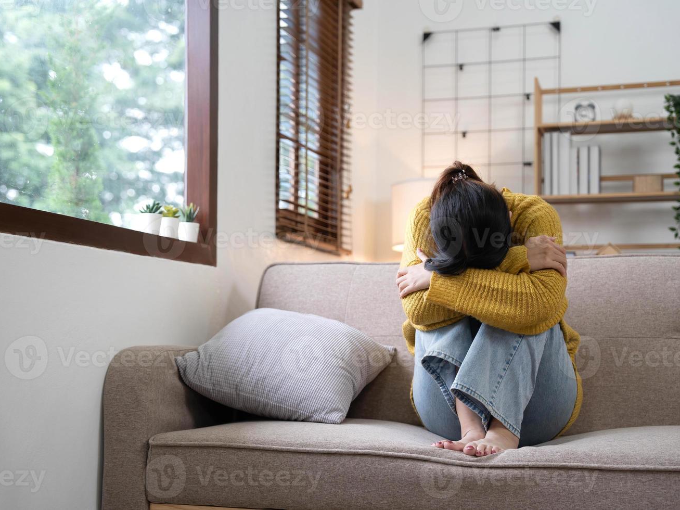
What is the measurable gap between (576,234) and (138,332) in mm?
2530

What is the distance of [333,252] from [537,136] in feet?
3.89

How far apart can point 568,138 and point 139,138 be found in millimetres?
2306

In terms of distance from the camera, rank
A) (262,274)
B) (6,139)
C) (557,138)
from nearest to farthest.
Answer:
(6,139) < (262,274) < (557,138)

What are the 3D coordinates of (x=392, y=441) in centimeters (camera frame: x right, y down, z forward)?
(10, 37, 141)

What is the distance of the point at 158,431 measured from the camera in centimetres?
155

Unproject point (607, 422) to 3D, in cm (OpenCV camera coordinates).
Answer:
(65, 41, 171)

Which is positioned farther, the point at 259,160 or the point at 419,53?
the point at 419,53

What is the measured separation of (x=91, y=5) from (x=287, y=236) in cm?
116

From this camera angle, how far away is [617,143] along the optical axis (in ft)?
11.8

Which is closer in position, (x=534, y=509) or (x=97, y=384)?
(x=534, y=509)

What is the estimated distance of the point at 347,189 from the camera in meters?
3.47

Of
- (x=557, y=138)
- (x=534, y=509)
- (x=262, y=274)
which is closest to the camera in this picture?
(x=534, y=509)

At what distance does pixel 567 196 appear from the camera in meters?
3.43

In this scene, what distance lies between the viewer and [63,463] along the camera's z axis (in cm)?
148

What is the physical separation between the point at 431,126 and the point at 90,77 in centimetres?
235

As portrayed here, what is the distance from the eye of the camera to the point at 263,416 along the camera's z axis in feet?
5.58

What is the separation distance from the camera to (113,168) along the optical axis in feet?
6.32

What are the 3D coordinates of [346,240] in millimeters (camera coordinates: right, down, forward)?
(34, -72, 3541)

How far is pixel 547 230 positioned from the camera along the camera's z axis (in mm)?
1587

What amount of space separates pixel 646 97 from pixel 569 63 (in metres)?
0.42

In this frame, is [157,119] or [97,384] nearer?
[97,384]

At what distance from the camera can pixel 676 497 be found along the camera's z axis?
120 cm
